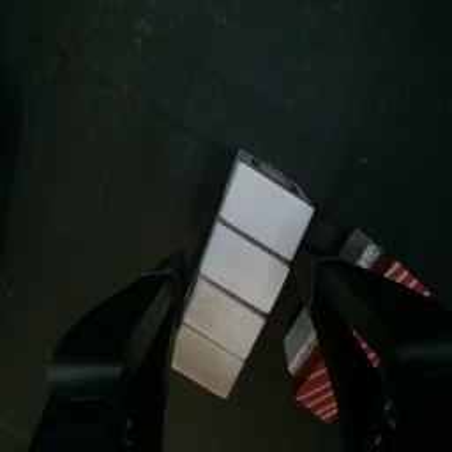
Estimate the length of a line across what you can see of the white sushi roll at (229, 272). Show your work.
Real span ≈ 3.9 cm
Opposite edges: (199, 260), (278, 293)
Apparent span = √((278 - 199)² + (293 - 260)²) = 86 px
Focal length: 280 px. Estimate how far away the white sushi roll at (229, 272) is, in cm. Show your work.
Distance from the camera = focal length × real span / apparent span = 280 × 3.9 / 86 = 12.7 cm
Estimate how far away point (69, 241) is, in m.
0.175
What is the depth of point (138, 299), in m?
0.095
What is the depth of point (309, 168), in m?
0.154
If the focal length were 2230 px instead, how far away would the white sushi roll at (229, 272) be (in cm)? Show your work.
Distance from the camera = focal length × real span / apparent span = 2230 × 3.9 / 86 = 101.1 cm
